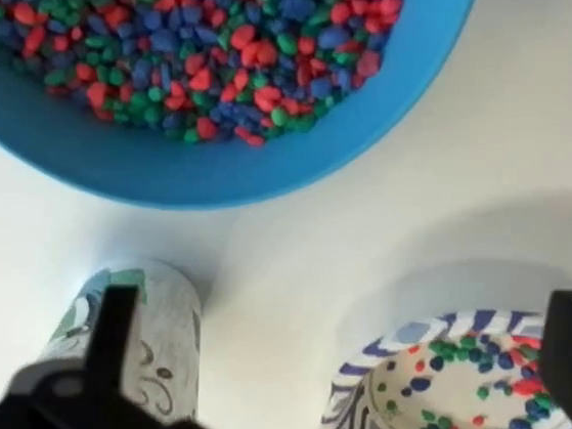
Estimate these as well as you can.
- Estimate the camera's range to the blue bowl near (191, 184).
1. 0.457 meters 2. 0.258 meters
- 2
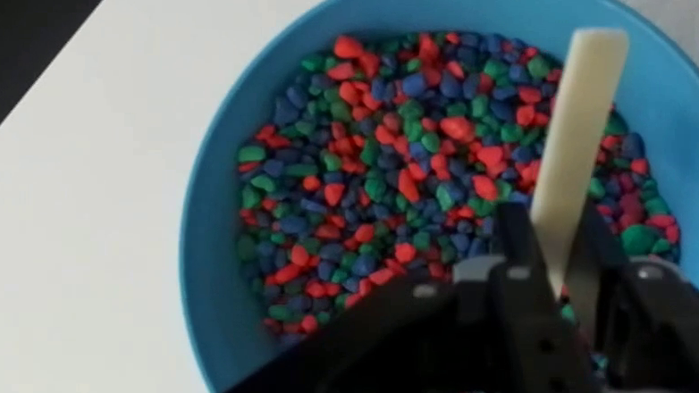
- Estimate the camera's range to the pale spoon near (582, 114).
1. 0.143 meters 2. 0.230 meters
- 1
